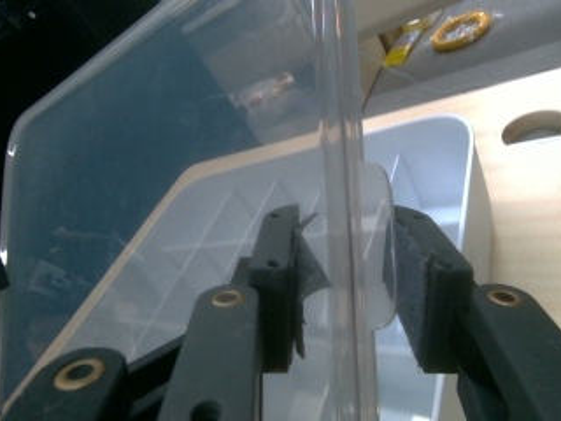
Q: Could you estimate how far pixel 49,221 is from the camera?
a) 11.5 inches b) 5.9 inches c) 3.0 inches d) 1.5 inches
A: a)
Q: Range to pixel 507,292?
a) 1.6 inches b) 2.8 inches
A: b)
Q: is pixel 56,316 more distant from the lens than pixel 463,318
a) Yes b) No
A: a)
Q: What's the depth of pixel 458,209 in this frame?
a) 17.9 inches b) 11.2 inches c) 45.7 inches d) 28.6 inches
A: b)
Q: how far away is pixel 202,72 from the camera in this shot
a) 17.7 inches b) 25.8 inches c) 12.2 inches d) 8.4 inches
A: d)
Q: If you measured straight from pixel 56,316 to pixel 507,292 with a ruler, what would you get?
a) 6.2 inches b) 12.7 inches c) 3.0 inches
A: b)
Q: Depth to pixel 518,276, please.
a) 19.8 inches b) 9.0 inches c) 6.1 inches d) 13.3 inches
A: b)
